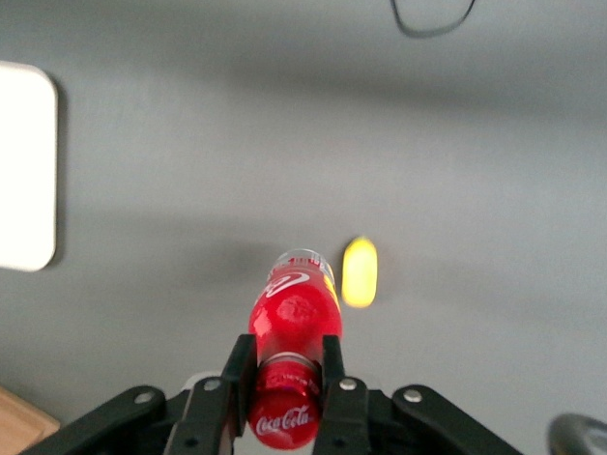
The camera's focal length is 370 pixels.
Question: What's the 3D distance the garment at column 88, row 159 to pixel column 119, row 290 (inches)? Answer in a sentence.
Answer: I can't tell, because I don't see any garment.

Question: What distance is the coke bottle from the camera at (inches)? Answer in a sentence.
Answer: The coke bottle sits about 7 inches away.

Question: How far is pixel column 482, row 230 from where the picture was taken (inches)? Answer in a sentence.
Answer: Its depth is about 19 inches.

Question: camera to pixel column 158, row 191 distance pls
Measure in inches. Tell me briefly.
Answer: Somewhere near 20 inches.

